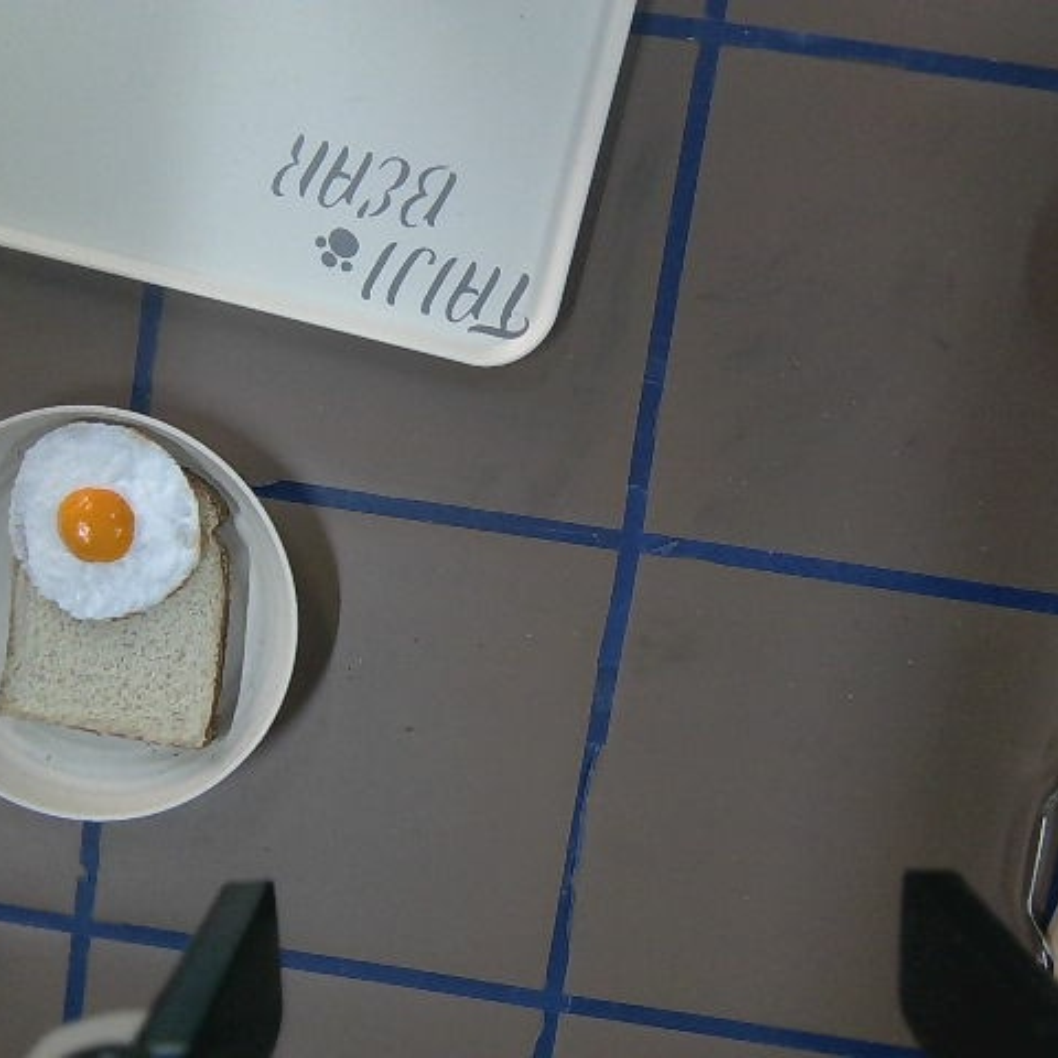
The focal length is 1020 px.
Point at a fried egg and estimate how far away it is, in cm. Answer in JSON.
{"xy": [102, 512], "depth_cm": 47.2}
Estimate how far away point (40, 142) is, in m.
0.486
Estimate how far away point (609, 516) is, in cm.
49.7
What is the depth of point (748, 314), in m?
0.485
